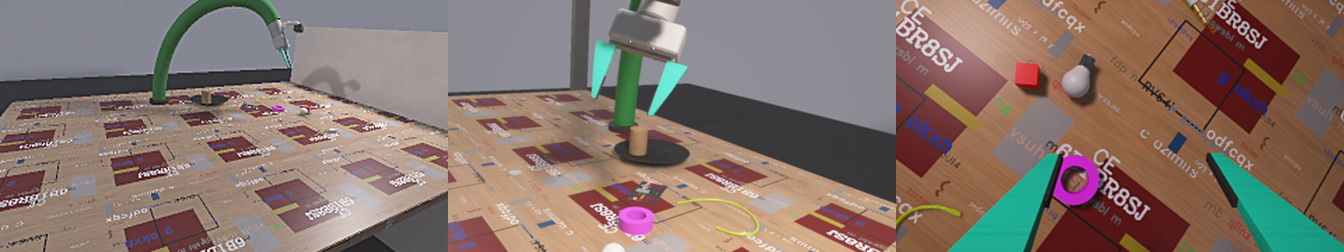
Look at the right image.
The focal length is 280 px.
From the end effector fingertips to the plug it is 29.7cm.
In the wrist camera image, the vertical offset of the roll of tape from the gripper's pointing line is 12.6cm down.
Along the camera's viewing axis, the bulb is 31.1cm out.
